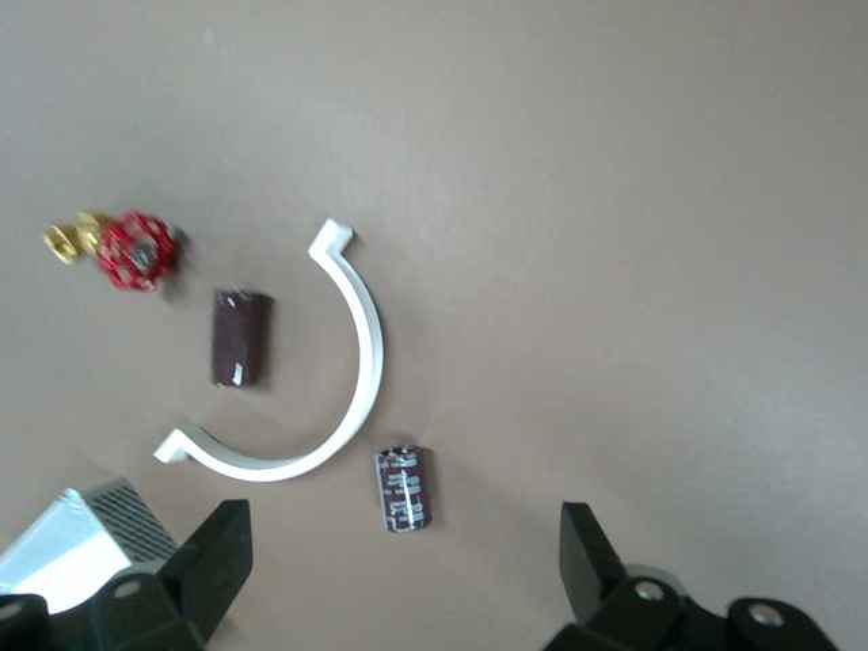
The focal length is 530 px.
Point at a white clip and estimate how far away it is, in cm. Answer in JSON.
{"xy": [372, 360], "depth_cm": 31.8}
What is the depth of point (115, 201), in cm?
36.9
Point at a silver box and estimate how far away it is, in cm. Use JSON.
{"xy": [84, 525], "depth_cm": 34.3}
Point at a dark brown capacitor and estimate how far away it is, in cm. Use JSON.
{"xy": [404, 490], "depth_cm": 31.4}
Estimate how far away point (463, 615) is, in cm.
33.7
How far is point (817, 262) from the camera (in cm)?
28.9
